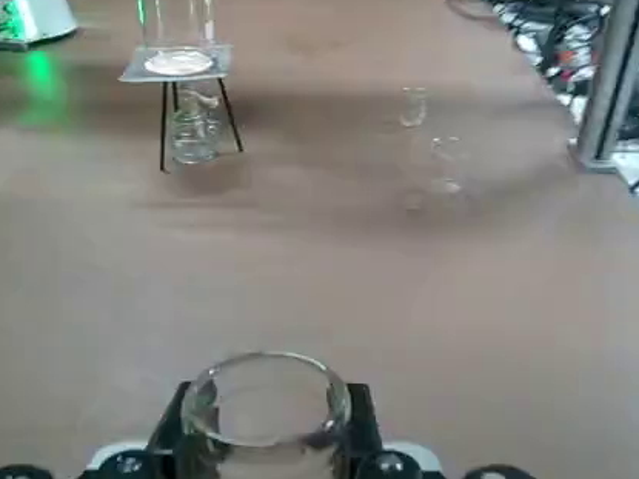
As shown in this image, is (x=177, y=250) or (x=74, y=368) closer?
(x=74, y=368)

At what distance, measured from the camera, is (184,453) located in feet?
0.392

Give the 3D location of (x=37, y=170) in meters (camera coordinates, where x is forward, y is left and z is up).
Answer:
(0.775, 0.373, 0.092)

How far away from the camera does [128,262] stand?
24.44 inches

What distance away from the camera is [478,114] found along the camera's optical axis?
3.010 feet

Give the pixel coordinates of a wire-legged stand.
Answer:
(217, 63)

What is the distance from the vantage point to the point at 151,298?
0.577m

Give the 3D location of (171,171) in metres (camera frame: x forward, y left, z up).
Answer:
(0.773, 0.193, 0.089)

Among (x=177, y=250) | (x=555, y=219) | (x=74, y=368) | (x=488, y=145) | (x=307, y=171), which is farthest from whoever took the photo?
(x=488, y=145)

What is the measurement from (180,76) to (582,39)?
87.3cm

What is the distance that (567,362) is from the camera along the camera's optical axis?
1.687ft

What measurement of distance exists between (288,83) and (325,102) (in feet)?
0.328

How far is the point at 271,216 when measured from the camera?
69.1 centimetres

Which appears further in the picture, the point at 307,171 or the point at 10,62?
the point at 10,62

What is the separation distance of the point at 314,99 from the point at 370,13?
528 millimetres

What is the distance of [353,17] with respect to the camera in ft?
4.442

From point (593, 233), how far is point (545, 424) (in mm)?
281

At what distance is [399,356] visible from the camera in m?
0.519
